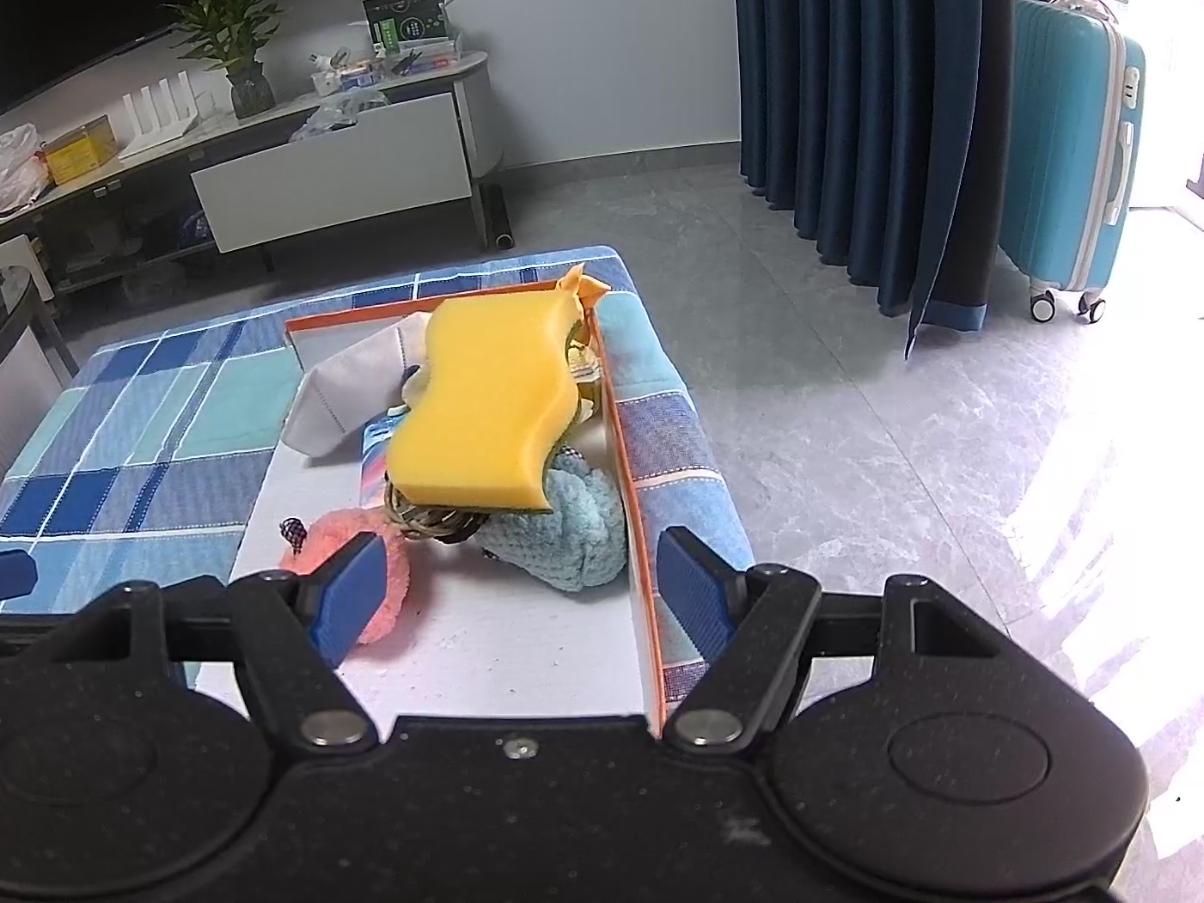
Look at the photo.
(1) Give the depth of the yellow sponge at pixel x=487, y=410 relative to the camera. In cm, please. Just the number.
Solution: 26.1
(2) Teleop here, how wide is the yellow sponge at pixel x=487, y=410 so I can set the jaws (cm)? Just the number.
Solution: 6.6
